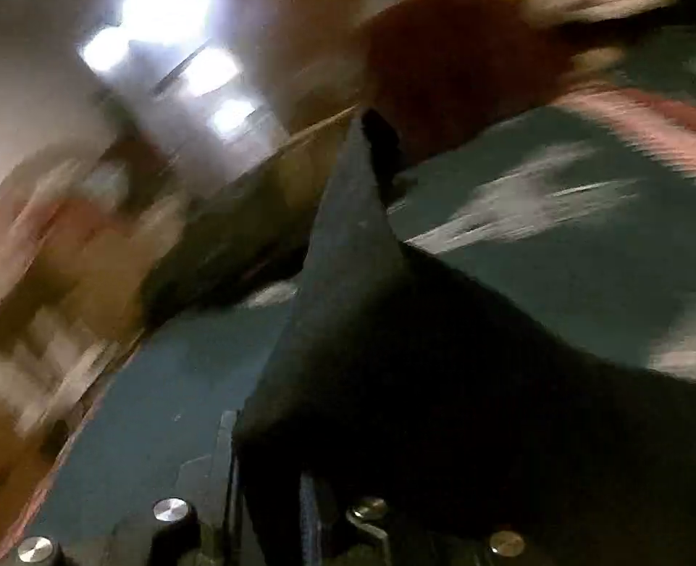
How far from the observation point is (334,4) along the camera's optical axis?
146.9cm

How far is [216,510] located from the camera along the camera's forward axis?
86mm

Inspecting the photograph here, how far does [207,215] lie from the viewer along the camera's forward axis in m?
0.935

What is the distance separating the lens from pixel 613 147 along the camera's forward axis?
0.615 metres

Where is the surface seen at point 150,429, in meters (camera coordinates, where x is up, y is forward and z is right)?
(-0.230, 0.630, -0.306)

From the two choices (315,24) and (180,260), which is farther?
(315,24)

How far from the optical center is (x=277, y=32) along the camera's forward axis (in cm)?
160.4

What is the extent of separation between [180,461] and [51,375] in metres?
1.333

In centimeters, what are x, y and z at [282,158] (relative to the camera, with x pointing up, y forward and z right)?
(26.1, 90.7, -13.1)

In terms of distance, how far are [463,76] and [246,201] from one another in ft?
2.063

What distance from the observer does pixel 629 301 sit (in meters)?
0.382

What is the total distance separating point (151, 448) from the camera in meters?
0.583

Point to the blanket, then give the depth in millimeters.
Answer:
[592,233], 493 millimeters

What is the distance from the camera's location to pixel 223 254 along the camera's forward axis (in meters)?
0.871

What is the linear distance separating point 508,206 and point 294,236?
42.7 centimetres

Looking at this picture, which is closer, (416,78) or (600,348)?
(600,348)

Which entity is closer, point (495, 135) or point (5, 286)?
point (495, 135)

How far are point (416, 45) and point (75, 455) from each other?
1.207 metres

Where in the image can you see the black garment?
[484,394]
